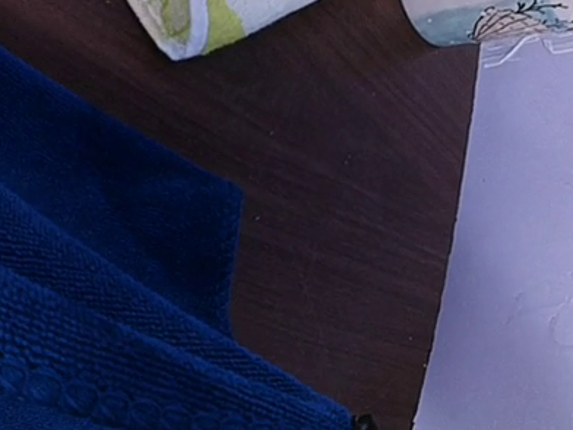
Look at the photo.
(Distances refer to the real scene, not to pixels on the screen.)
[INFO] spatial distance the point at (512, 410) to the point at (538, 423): 2.2 centimeters
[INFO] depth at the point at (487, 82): 41.3 centimeters
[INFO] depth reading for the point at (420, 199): 27.9 centimeters
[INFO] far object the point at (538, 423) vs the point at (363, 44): The point at (538, 423)
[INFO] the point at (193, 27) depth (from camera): 15.5 centimeters
